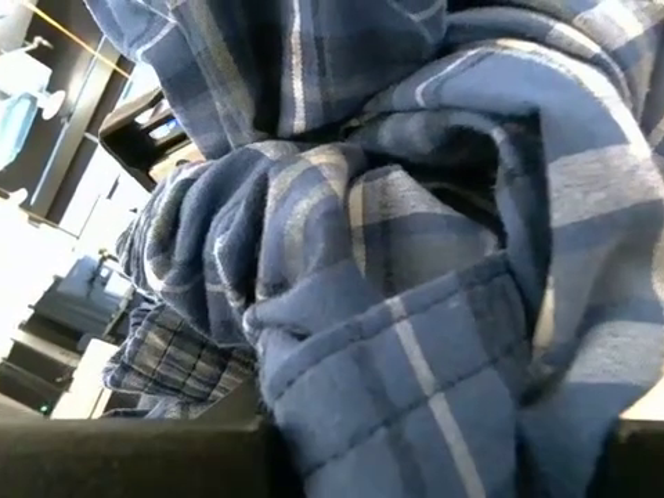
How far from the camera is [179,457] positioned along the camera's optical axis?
0.115 ft

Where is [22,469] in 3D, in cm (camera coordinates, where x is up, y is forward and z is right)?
(-1.8, 3.5, -2.5)

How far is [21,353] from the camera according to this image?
322.0 cm

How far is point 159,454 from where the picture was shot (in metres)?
0.035

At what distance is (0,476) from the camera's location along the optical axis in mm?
35

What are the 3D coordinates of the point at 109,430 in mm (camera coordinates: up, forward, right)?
(-14, 35, -17)

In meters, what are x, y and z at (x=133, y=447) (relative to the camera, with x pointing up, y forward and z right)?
(-0.016, 0.035, -0.016)

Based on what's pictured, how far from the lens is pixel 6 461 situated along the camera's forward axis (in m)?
0.035

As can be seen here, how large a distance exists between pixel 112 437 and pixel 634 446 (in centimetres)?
4.1

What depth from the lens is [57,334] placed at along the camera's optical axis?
132.45 inches

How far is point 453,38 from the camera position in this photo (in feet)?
0.305

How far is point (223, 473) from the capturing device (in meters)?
0.036

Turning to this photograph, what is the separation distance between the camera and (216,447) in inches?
1.39
